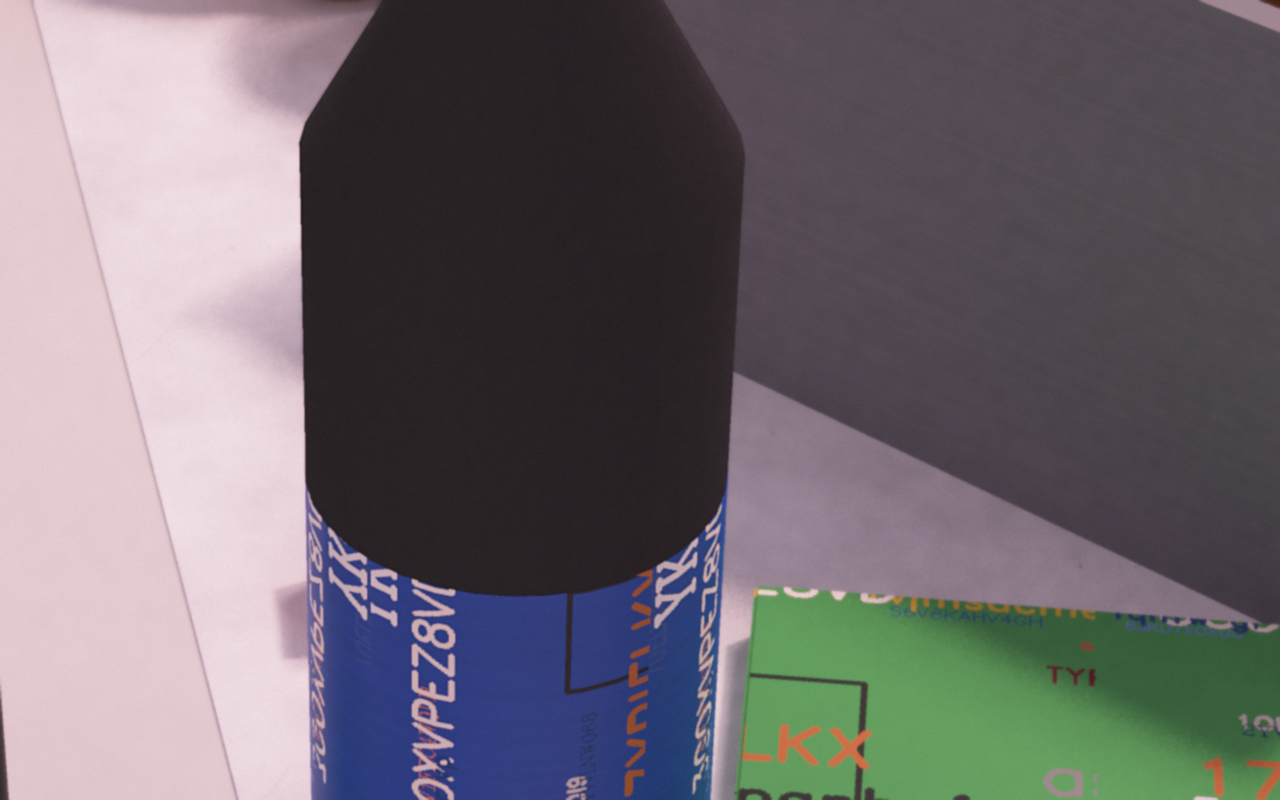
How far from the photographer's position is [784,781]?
3.287ft

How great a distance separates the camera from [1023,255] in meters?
1.079

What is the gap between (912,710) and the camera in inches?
40.36

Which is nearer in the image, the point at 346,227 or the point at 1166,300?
the point at 346,227

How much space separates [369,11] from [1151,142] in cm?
36.3

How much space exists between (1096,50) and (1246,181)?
0.050 m

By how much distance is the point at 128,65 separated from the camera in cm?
129.2

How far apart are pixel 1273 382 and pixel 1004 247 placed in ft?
0.269

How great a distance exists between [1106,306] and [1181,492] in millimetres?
54

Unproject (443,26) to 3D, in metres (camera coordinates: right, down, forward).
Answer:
(-0.037, -0.070, 0.787)

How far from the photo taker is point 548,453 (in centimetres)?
81.4

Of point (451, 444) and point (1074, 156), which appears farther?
point (1074, 156)

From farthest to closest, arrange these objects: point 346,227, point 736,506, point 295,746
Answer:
point 736,506 → point 295,746 → point 346,227

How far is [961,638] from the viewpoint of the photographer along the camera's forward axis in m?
1.049

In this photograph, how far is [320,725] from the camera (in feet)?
2.913

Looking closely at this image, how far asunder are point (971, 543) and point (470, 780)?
0.910 ft

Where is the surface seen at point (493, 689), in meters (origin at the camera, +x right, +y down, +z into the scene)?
(-0.030, 0.059, 0.848)

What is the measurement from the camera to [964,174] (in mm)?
1079

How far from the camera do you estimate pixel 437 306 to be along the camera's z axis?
31.34 inches

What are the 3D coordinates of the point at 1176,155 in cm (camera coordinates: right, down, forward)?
(13.2, -6.0, 103.1)

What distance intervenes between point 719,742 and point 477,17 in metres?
0.303

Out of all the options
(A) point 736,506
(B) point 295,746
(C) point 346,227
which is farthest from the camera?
(A) point 736,506

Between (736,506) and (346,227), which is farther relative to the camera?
(736,506)
